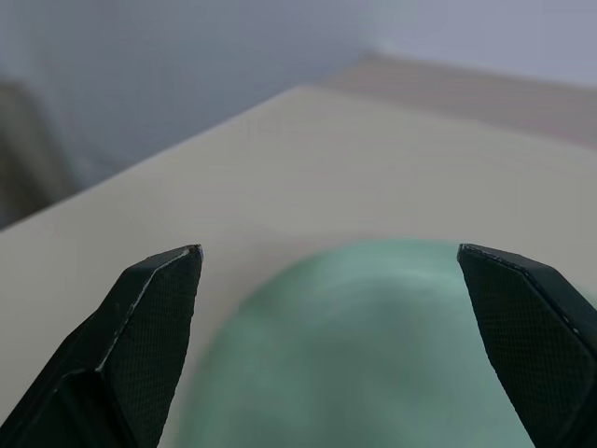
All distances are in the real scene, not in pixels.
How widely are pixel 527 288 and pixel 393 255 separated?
0.460ft

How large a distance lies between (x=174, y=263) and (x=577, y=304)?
0.262 feet

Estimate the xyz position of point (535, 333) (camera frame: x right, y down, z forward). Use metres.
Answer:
(0.045, 0.020, 0.070)

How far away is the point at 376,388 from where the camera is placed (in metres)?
0.150

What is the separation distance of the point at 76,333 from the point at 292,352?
0.115 metres

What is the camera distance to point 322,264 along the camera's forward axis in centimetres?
20.4

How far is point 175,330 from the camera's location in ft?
0.270

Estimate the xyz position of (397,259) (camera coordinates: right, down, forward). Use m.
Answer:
(0.055, 0.018, 0.210)

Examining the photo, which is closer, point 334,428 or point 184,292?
point 184,292

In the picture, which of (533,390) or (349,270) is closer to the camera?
(533,390)

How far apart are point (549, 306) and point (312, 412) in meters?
0.105

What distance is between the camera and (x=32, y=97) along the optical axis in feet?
2.878

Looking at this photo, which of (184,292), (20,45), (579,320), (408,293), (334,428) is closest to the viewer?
(579,320)

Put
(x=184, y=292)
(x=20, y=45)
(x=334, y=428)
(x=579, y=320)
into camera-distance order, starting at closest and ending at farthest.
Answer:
1. (x=579, y=320)
2. (x=184, y=292)
3. (x=334, y=428)
4. (x=20, y=45)

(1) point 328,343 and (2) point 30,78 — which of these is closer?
(1) point 328,343

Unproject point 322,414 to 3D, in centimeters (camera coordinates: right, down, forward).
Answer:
(0.9, 7.3, 14.3)

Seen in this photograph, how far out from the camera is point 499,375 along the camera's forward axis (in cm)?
8.3

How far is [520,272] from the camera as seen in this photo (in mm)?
75

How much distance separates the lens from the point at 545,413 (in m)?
0.068

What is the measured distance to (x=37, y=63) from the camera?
86.6 centimetres

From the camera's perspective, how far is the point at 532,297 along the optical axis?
0.071 metres

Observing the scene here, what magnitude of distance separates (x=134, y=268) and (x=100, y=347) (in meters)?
0.021

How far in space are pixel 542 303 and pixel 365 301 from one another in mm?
123
